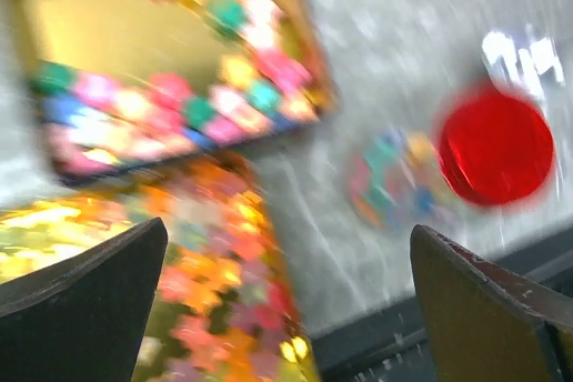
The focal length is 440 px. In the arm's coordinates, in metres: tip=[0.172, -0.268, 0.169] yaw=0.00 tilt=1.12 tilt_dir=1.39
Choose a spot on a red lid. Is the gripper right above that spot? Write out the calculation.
Red lid: pixel (496, 146)
Where the gripper would land: (218, 251)
Error right in the picture: about 0.115 m
Error up in the picture: about 0.049 m
Picture right, in the arm's axes = (cos(yaw), sin(yaw)) = (cos(0.00), sin(0.00)) = (1.000, 0.000)
Picture up, in the arm's axes = (-sin(yaw), cos(yaw)) = (0.000, 1.000)
Move = error right * picture right + error up * picture up = 0.115 * (1.000, 0.000) + 0.049 * (0.000, 1.000) = (0.115, 0.049) m
Target = tip + move = (0.172, -0.268) + (0.115, 0.049) = (0.287, -0.219) m
Length of the move = sqrt(0.115^2 + 0.049^2) = 0.125 m
Lined up (within 0.02 m)? 0.125 >= 0.02, so no
